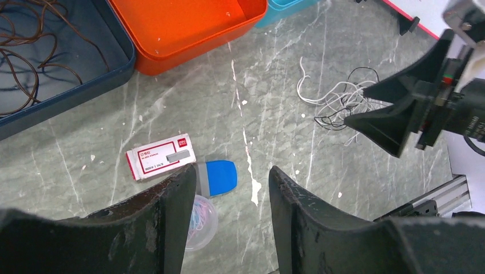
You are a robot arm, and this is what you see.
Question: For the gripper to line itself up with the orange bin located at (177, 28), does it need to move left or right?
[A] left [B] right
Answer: [A] left

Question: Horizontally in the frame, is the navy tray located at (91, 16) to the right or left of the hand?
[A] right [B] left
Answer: [B] left

